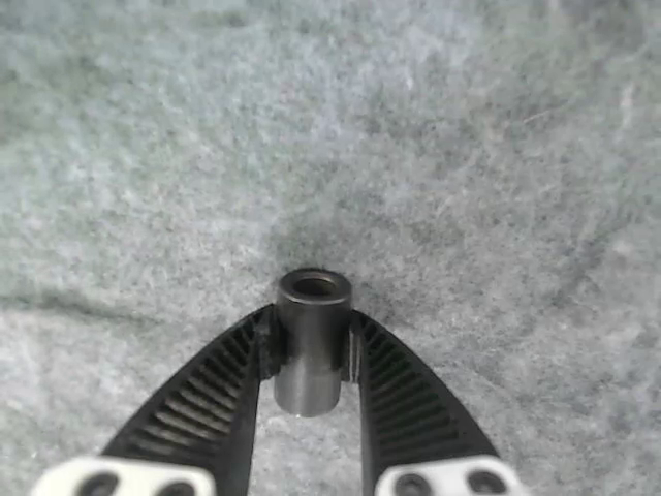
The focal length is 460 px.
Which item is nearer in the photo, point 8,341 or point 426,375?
point 426,375

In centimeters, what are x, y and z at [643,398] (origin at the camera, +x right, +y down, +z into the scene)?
(8.5, 4.2, 13.1)

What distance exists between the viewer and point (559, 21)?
0.095m

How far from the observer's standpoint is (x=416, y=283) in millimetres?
120

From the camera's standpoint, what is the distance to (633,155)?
105 mm

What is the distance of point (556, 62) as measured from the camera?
98 millimetres

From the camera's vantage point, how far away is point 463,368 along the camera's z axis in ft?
0.424

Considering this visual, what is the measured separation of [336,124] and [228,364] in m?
0.058

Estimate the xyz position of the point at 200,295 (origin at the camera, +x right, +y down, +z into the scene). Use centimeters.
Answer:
(-3.7, 1.2, 12.2)

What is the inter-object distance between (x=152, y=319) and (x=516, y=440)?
4.32 inches

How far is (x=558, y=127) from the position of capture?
10.3 cm

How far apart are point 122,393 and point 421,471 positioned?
0.096m

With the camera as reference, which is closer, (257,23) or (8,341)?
(257,23)

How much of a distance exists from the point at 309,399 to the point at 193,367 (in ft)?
0.107

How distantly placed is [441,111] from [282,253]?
0.051 m

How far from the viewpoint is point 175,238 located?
0.116m

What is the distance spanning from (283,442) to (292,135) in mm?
90

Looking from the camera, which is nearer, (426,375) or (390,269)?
(426,375)

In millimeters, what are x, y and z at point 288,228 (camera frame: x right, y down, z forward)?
(-13, -5, 114)

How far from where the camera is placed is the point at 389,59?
0.098 metres

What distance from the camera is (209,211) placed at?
11.3cm
